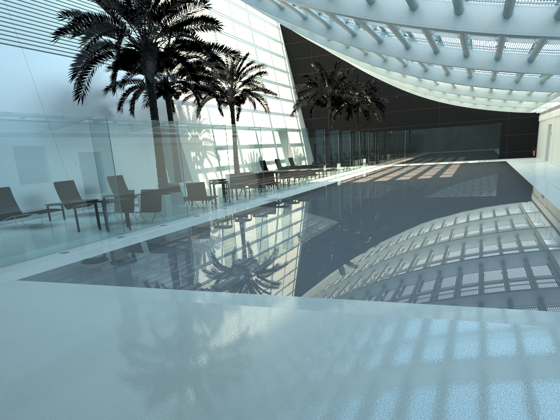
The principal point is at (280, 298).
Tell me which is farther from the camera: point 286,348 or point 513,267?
point 513,267

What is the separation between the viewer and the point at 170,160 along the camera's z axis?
42.9 feet

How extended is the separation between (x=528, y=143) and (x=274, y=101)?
19839 millimetres

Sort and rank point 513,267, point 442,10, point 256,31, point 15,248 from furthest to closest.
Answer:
point 256,31 → point 442,10 → point 15,248 → point 513,267

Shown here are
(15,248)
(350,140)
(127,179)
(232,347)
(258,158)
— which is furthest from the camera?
(350,140)

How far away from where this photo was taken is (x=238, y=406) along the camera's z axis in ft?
11.0

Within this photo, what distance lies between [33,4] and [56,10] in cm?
110

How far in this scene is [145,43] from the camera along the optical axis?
13.4m

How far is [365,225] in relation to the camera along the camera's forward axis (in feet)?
35.8

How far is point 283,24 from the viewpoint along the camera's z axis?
23.0 m

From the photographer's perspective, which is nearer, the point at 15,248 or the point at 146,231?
the point at 15,248

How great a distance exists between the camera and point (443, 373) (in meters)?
3.65

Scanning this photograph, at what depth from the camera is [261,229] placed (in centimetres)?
1115

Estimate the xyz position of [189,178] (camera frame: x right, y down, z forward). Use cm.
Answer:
(-265, -353, 1396)

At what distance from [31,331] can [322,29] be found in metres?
15.8

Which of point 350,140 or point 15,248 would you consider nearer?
point 15,248

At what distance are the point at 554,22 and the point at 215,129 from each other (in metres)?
9.41

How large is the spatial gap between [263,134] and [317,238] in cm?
1032

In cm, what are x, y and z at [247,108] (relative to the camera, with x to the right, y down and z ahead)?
(-221, -1297, 3243)

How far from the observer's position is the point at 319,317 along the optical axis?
16.4 feet

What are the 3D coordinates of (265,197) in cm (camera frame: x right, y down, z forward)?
(-56, -395, 1853)

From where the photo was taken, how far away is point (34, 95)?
16856mm

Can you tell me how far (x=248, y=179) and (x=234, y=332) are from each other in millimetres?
13644
